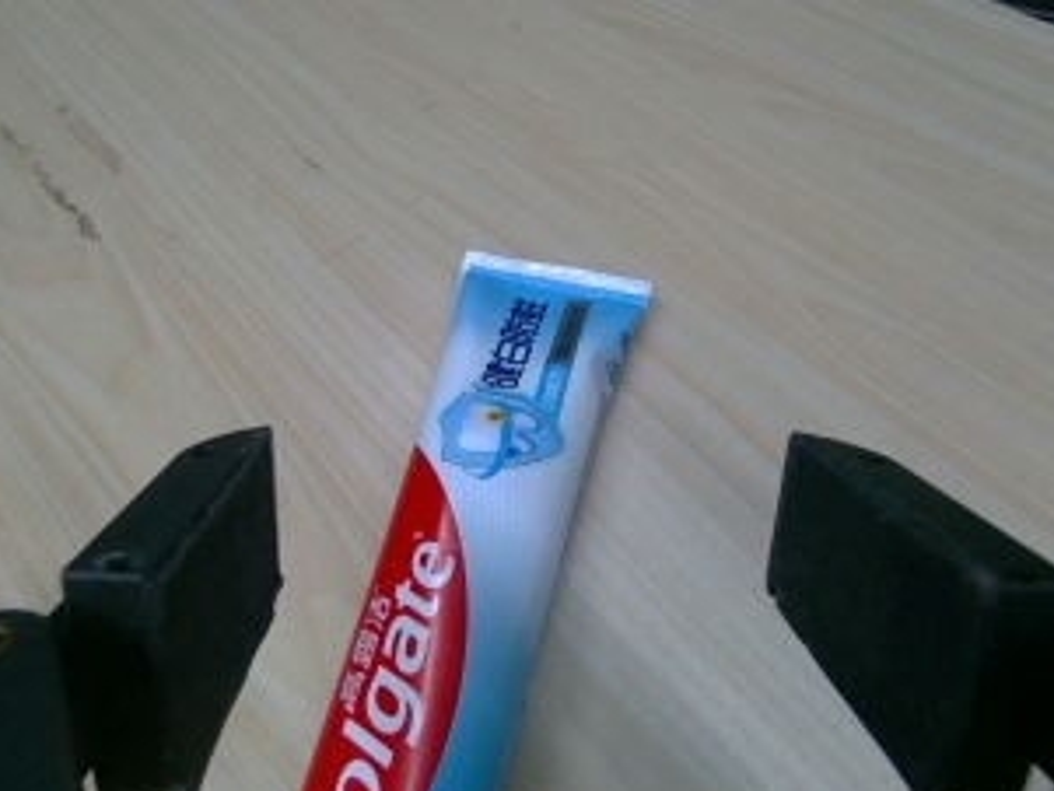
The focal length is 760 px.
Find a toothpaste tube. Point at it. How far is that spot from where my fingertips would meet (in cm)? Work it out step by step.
Where the fingertips would meet: at (510, 464), depth ~ 11.2 cm
Toothpaste tube: at (411, 754), depth ~ 14.7 cm
Ahead = object depth - fingertip depth = 14.7 - 11.2 = 3.5 cm
Right of the fingertips ~ -1.6 cm
Down from the fingertips ~ 5.8 cm
Total distance = sqrt(ahead**2 + right**2 + down**2) = sqrt(3.5**2 + (-1.6)**2 + 5.8**2) = 7.0 cm
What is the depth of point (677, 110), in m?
0.29
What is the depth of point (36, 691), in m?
0.06
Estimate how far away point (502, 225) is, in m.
0.27
